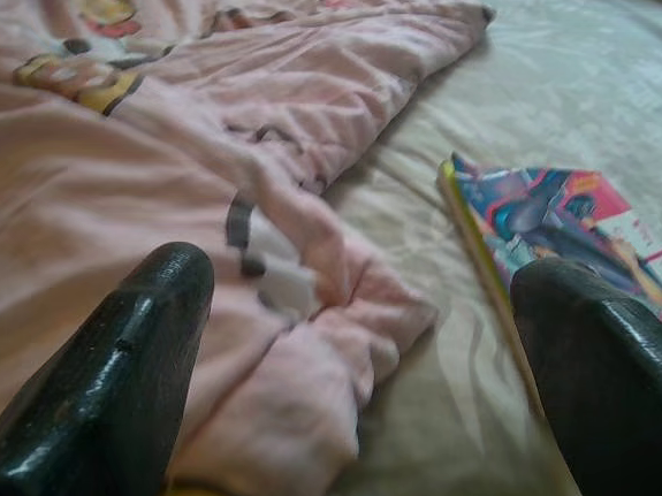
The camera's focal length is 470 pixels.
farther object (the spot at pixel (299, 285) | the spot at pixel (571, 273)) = The spot at pixel (299, 285)
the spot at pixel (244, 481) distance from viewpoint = 14 cm
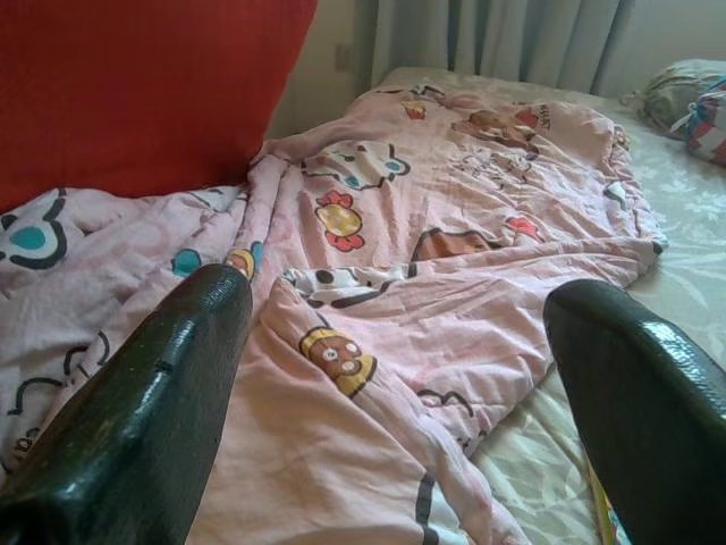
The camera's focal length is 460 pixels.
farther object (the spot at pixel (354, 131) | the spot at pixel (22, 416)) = The spot at pixel (354, 131)
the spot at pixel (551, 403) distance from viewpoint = 47 cm
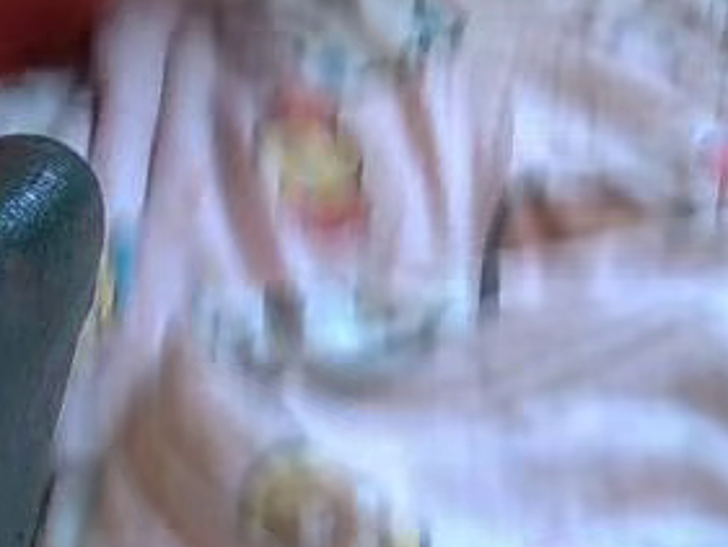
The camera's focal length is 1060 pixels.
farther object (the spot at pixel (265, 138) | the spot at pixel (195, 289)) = The spot at pixel (265, 138)
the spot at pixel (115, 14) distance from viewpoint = 77 cm
